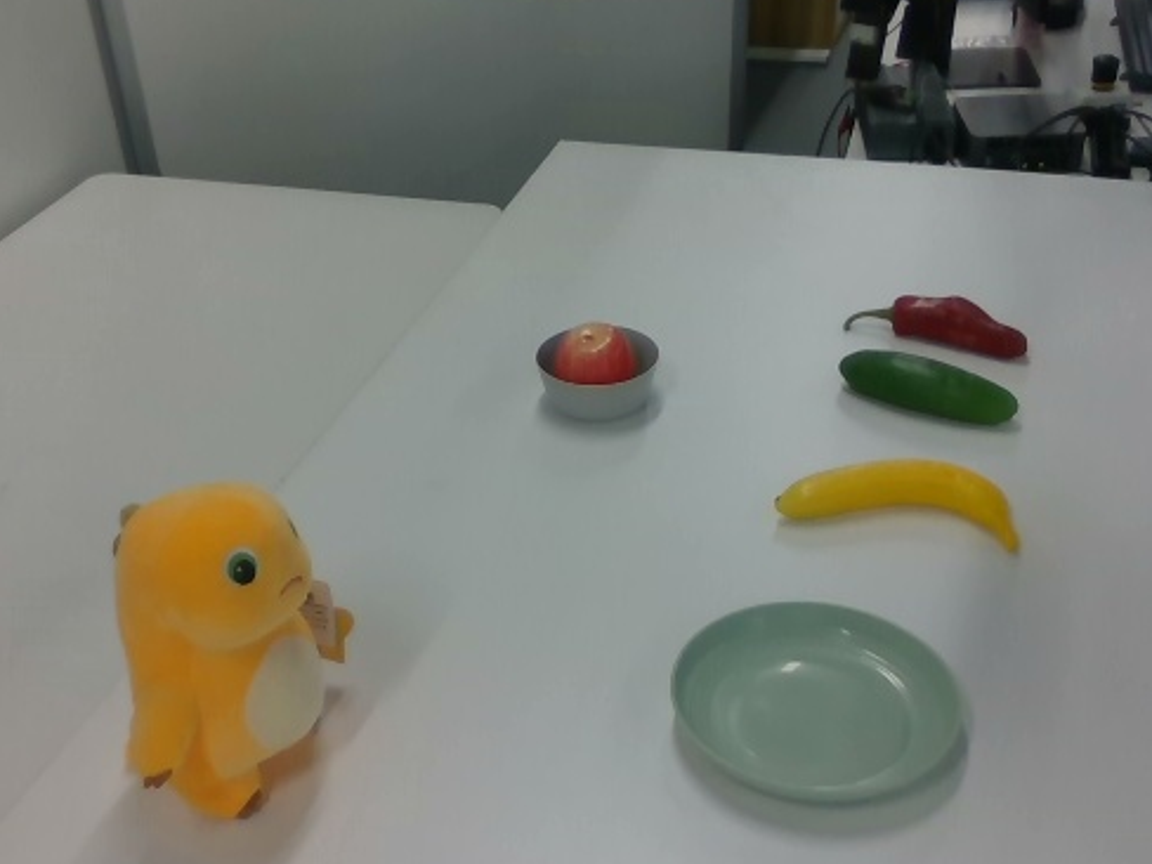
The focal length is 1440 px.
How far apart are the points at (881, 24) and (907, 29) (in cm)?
9.9
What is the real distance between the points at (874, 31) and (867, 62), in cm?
2.0
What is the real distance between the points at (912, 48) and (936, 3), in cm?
3.4
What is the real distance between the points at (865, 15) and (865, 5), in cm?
0.7
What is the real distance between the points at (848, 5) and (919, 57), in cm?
12.7
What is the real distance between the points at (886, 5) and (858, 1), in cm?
2.3
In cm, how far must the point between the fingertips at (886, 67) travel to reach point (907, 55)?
4.3
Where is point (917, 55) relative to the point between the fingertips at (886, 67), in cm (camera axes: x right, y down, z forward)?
3.0, -1.7, 2.7
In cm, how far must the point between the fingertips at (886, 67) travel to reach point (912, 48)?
4.4
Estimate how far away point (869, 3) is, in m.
0.946
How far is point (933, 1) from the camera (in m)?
1.034
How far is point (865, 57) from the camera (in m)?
0.979
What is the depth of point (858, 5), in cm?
95.1
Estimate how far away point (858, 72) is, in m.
0.987
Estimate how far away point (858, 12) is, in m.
0.955
